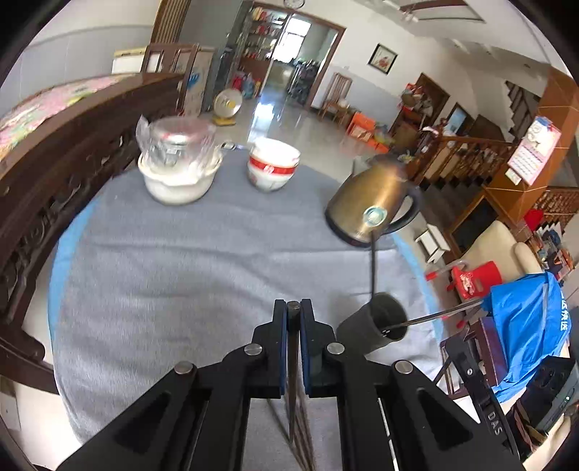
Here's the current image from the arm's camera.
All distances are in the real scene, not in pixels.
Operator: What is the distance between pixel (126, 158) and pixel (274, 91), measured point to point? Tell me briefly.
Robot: From pixel (126, 158) to pixel (274, 91) it is 177.7 inches.
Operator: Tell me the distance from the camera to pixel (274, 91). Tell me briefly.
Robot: Pixel (274, 91) lies at roughly 149.9 inches from the camera.
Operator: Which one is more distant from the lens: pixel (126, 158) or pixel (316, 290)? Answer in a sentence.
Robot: Between pixel (126, 158) and pixel (316, 290), the greater distance from the camera belongs to pixel (126, 158).
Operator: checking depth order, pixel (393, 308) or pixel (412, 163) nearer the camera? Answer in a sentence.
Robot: Between pixel (393, 308) and pixel (412, 163), the one that comes first in depth is pixel (393, 308).
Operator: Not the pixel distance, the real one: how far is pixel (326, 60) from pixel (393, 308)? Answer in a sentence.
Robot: Taking depth into account, pixel (326, 60) and pixel (393, 308) are 182.2 inches apart.
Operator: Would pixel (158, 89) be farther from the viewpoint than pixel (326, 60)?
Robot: No.
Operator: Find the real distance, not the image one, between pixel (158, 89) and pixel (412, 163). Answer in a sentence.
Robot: The vector from pixel (158, 89) to pixel (412, 163) has a length of 127.5 inches.
